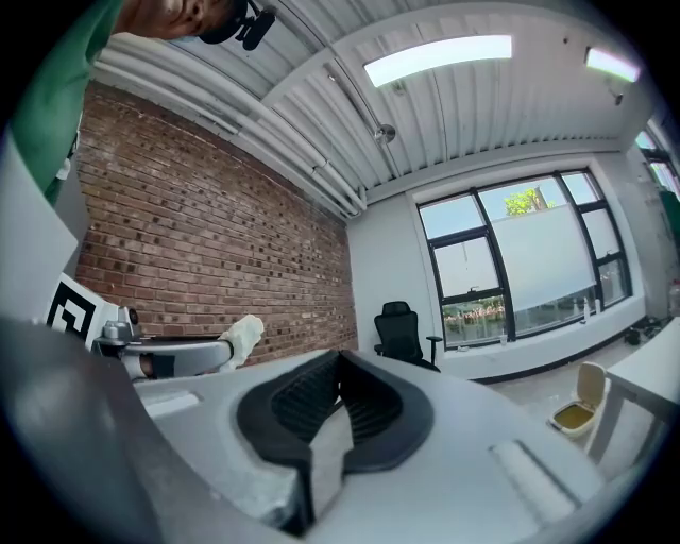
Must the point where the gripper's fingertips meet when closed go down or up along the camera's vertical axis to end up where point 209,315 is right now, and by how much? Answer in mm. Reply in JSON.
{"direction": "down", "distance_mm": 202}

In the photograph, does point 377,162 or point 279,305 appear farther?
point 377,162

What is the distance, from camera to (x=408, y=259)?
1.985 metres

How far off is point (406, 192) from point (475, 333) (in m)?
2.157

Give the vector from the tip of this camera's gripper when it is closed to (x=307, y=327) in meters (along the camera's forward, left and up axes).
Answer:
(1.320, 0.303, -0.467)

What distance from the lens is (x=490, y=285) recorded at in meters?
1.612

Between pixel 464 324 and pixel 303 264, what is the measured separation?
2.157 meters

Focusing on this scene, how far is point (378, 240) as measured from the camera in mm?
2248

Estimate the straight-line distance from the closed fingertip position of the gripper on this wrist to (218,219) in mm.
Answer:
1223

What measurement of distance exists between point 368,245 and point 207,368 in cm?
232.3

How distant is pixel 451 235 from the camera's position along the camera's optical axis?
6.335 feet

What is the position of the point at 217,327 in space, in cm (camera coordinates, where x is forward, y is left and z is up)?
(79.4, 74.5, -33.7)

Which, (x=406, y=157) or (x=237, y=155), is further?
(x=406, y=157)

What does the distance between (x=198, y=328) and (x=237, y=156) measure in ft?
4.481

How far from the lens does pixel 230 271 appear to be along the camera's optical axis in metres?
0.935

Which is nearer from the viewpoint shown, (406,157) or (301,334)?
(301,334)

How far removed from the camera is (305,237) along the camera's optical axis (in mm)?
1655

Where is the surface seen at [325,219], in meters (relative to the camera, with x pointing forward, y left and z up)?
(2.061, 0.204, 0.700)

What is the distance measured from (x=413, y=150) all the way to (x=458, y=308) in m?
2.119

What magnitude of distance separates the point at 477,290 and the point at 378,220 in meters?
1.681

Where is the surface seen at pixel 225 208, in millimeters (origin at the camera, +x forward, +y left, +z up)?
(957, 824, 453)

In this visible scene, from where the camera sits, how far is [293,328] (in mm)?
1290

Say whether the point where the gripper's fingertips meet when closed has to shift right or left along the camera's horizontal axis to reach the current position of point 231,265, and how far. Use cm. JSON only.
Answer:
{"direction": "left", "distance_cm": 72.8}

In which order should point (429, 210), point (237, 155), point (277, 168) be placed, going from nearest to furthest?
point (237, 155) → point (277, 168) → point (429, 210)

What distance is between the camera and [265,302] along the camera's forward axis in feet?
3.682

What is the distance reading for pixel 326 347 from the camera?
1583 millimetres

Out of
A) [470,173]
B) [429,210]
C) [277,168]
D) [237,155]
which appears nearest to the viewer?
[237,155]
